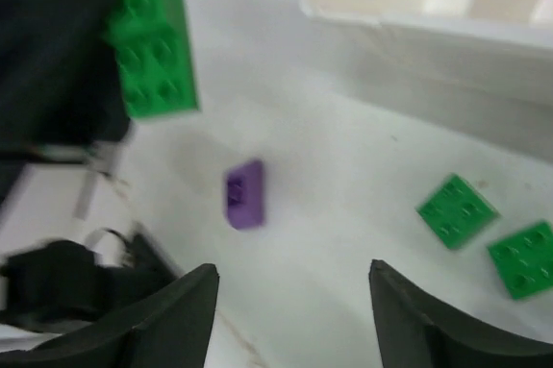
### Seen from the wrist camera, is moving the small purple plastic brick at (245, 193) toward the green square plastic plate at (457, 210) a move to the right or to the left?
right

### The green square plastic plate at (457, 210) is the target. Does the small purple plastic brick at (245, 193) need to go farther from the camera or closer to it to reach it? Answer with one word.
closer

